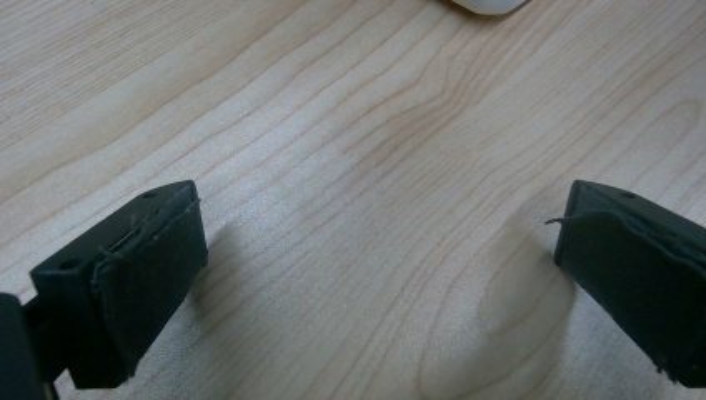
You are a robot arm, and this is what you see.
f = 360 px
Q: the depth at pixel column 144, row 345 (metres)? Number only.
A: 0.063
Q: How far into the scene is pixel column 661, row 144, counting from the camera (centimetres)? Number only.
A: 11.1
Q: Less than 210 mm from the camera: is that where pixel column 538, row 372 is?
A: Yes.
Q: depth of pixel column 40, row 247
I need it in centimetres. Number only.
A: 10.0
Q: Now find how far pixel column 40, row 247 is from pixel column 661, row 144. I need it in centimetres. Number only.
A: 18.6
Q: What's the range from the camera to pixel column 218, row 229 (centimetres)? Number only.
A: 10.2
